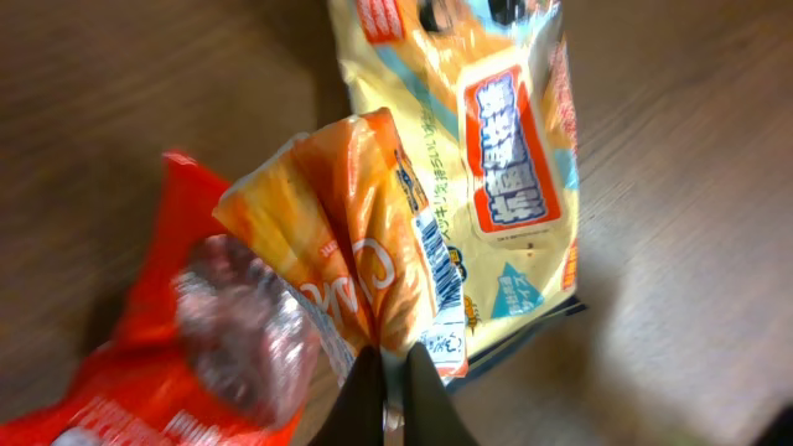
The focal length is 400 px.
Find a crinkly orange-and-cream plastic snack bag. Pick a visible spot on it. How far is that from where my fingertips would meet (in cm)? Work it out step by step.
Where the fingertips would meet: pixel (394, 366), depth ~ 9.5 cm
Crinkly orange-and-cream plastic snack bag: pixel (328, 212), depth ~ 9.4 cm
Forward = object depth - fingertip depth = 9.4 - 9.5 = -0.1 cm
Right of the fingertips ~ -1.5 cm
Down from the fingertips ~ -3.6 cm
Straight-line distance = sqrt(forward**2 + right**2 + down**2) = sqrt((-0.1)**2 + (-1.5)**2 + (-3.6)**2) = 3.9 cm
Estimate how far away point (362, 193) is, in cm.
8.9
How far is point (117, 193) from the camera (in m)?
0.19
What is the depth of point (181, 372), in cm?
17.1
